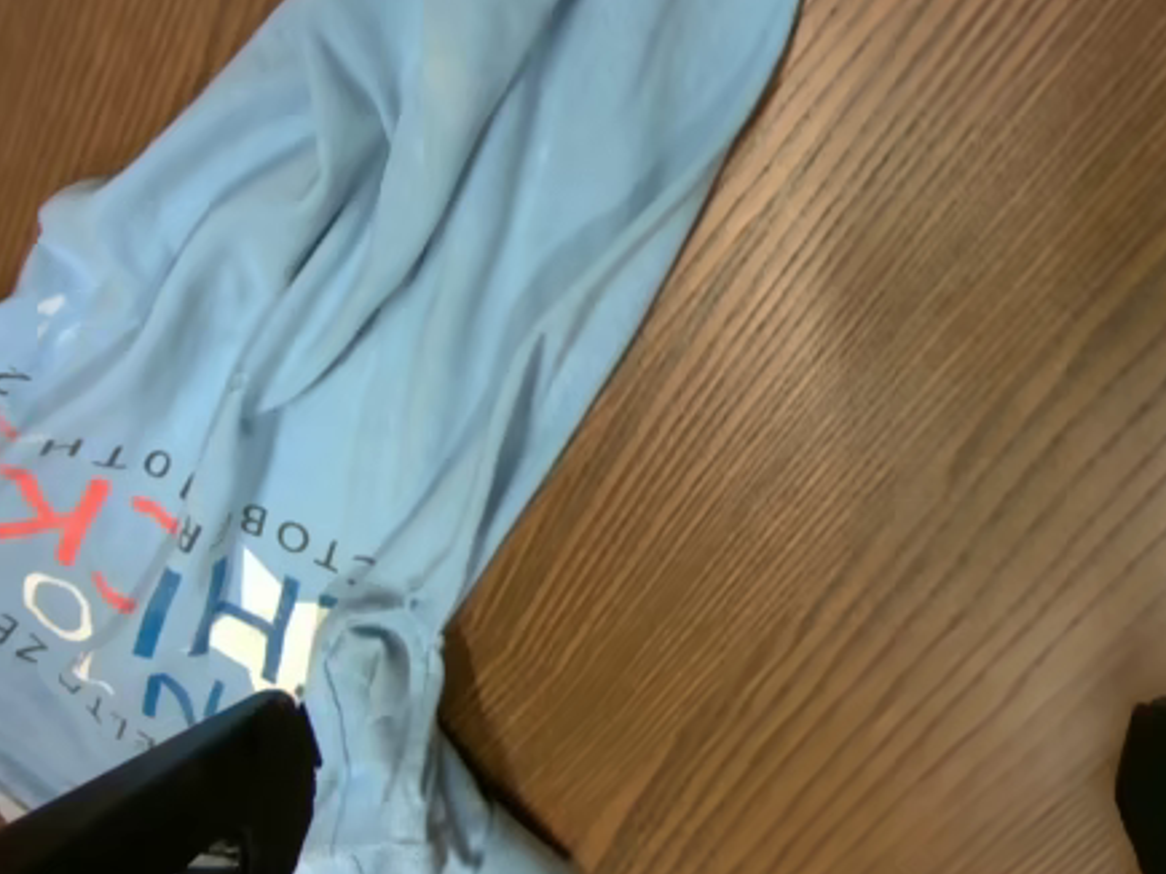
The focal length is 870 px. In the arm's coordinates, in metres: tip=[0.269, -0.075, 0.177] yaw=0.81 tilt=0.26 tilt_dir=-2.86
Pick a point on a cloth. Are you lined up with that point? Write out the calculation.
Cloth: pixel (207, 465)
Going straight down, the gripper lands at: (855, 361)
Offset right in the image ≈ -0.247 m
Offset up in the image ≈ -0.053 m
Image right, in the arm's axes = (cos(yaw), sin(yaw)) = (cos(0.81), sin(0.81)) = (0.689, 0.724)
Image up, in the arm's axes = (-sin(yaw), cos(yaw)) = (-0.724, 0.689)
Move = offset right × image right + offset up × image up = -0.247 × (0.689, 0.724) + (-0.053) × (-0.724, 0.689) = (-0.132, -0.215) m
Target = tip + move = (0.269, -0.075) + (-0.132, -0.215) = (0.137, -0.290) m
Length of the move = √((-0.132)² + (-0.215)²) = 0.252 m
Lined up (within 0.02 m)? 0.252 ≥ 0.02, so no
